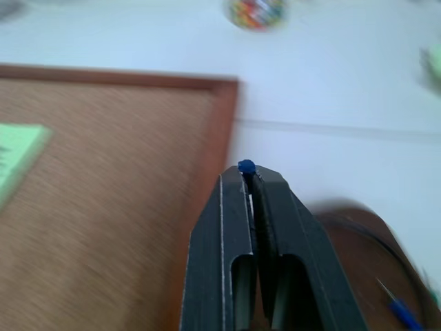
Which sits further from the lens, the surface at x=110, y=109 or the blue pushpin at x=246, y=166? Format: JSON {"value": "surface at x=110, y=109"}
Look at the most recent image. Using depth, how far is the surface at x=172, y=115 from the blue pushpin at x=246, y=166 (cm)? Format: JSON {"value_cm": 11.8}
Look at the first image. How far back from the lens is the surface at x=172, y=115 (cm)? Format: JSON {"value_cm": 20.0}
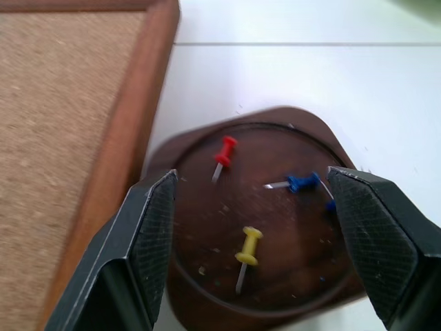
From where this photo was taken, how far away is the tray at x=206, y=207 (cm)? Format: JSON {"value_cm": 12.0}
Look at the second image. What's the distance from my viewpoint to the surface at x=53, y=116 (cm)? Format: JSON {"value_cm": 14.5}
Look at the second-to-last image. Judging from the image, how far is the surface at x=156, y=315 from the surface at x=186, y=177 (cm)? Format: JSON {"value_cm": 7.6}
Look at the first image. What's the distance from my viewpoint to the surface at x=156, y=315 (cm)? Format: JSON {"value_cm": 12.2}
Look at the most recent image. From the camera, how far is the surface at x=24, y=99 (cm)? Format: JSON {"value_cm": 15.3}
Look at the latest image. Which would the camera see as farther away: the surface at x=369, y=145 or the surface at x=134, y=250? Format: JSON {"value": "surface at x=369, y=145"}
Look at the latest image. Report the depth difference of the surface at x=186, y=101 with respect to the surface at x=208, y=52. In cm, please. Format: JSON {"value_cm": -2.5}
